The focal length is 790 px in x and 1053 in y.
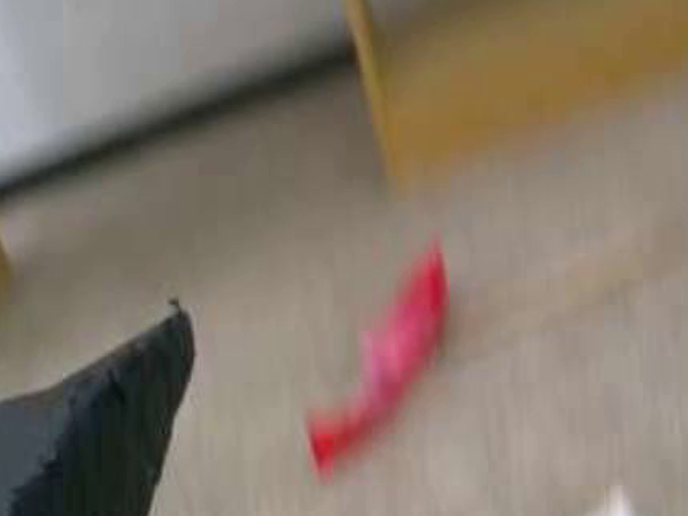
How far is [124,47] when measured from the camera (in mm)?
1515

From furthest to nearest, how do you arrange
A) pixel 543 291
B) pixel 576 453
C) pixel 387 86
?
pixel 387 86
pixel 543 291
pixel 576 453

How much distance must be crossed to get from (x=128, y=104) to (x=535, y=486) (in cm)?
115.9

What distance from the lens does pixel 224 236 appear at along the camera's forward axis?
114.5 cm

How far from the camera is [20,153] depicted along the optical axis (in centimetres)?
158.2

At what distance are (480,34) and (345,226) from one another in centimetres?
30.2

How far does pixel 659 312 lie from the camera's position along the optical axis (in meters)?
0.681

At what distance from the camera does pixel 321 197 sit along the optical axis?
1131 mm

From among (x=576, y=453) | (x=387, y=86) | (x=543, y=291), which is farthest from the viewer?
(x=387, y=86)

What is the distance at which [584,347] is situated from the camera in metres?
0.687

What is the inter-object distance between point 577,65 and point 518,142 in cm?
11.0

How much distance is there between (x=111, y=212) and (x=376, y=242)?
0.593 meters

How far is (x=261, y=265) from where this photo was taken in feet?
3.404

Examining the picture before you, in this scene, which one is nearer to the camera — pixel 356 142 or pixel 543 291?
pixel 543 291

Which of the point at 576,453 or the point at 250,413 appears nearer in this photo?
the point at 576,453

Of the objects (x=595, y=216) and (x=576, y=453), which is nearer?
(x=576, y=453)

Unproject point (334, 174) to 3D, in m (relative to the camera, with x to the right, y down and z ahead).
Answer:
(-0.009, -0.090, 1.171)

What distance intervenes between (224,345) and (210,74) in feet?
2.301

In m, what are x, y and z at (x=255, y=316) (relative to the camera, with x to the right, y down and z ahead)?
(-0.102, 0.055, 0.945)

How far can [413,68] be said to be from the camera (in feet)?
3.666

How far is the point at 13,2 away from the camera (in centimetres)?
149.9

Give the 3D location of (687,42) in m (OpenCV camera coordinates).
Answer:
(0.461, -0.217, 1.001)

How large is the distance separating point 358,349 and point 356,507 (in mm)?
189
